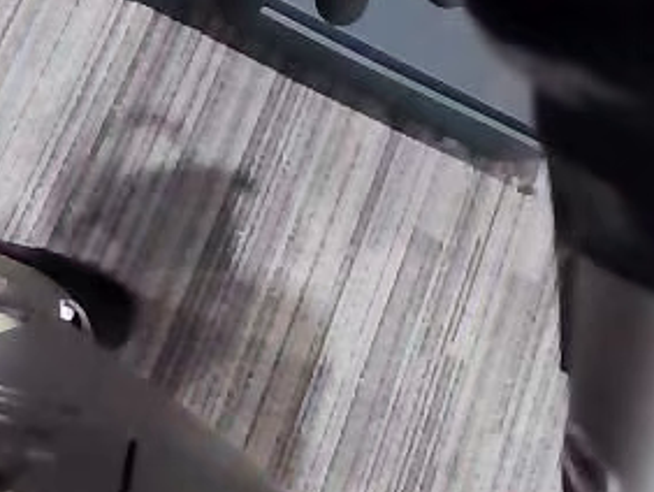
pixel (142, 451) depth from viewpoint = 164 mm
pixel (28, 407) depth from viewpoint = 177 mm
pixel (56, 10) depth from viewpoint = 542 mm
